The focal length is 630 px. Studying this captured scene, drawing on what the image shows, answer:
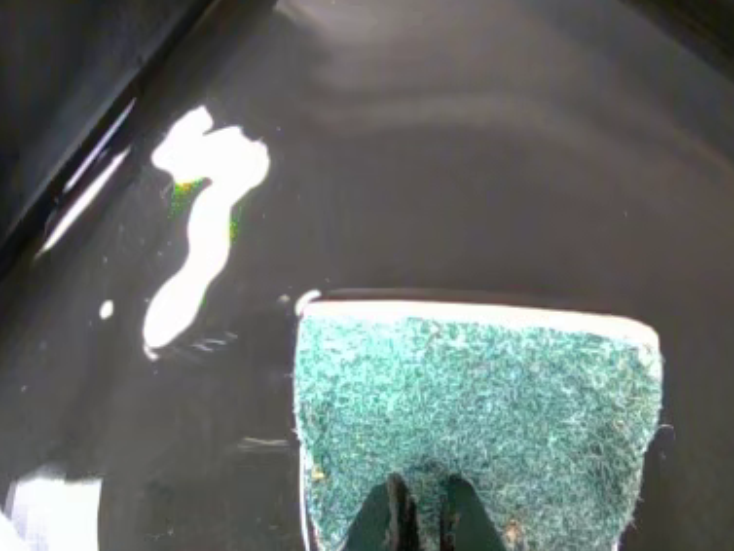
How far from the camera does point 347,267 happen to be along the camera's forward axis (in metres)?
0.118

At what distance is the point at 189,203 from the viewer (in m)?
0.118

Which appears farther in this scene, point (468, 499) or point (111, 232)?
point (111, 232)

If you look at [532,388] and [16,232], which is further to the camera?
[16,232]

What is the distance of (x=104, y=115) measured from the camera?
118 millimetres

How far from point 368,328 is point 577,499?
0.039 m

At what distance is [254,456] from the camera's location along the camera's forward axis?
114mm

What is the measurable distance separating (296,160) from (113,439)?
2.32 inches

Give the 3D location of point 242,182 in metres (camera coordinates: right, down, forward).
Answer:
(-0.022, -0.017, 0.119)

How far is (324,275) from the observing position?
0.385 feet

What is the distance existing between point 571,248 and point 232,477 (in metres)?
0.076

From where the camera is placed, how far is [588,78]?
0.123m

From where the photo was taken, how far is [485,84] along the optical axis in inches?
4.83

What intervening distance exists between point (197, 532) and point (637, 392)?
0.078 meters

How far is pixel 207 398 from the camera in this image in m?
0.114

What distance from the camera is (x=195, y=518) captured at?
0.368 feet

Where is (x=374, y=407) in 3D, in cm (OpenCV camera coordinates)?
(0.1, 1.9, 9.1)

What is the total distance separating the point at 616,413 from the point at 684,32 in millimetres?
84

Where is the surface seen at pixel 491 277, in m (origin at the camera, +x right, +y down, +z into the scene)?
(0.024, 0.000, 0.118)

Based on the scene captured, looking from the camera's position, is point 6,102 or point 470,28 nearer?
point 6,102

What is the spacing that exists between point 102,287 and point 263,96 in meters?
0.045
